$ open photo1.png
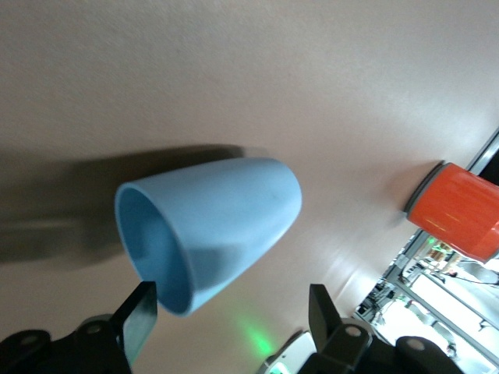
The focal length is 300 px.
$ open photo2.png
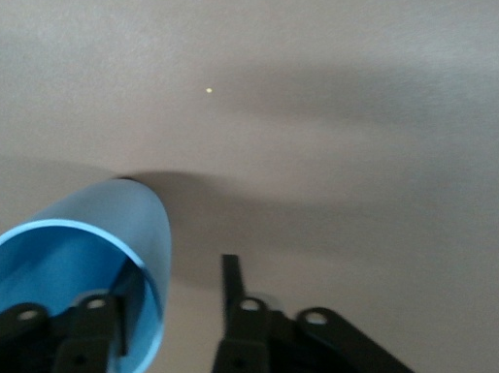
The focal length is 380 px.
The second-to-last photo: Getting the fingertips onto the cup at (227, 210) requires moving 2 millimetres to the left, 52 millimetres up and 5 millimetres back.
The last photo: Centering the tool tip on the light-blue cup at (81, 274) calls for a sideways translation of 63 millimetres to the left.
